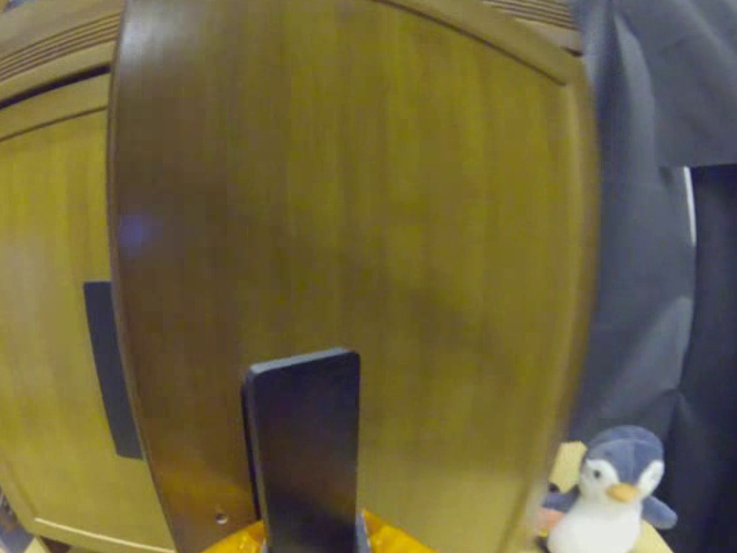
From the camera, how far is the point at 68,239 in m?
0.26

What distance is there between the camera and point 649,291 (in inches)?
32.66

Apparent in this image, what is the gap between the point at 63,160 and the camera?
249mm

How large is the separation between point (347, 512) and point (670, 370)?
101.6 cm

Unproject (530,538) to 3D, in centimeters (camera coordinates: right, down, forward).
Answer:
(23.8, 38.3, 44.3)

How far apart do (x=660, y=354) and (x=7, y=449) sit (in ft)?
3.94

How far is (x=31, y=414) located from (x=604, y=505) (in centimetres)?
60.3

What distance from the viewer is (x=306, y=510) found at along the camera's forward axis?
10.3cm

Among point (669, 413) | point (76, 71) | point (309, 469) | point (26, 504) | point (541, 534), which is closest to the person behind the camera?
point (309, 469)

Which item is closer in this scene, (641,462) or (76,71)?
(76,71)

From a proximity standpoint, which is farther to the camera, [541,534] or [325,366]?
[541,534]

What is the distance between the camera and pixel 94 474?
0.28 metres

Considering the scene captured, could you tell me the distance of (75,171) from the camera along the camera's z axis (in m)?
0.25

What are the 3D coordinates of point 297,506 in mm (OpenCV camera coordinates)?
(-19, 73, 101)

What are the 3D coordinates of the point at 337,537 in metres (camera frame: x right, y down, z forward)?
(-0.008, 0.092, 0.110)

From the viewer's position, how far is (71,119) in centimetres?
24.4

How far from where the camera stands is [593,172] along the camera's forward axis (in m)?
0.25

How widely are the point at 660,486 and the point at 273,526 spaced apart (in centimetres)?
107.0

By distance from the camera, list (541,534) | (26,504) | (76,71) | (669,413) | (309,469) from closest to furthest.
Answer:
(309,469) < (76,71) < (26,504) < (541,534) < (669,413)

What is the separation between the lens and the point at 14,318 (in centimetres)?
26.2

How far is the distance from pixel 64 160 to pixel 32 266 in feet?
0.32

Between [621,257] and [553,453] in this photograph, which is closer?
[553,453]

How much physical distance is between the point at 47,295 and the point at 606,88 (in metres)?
1.12
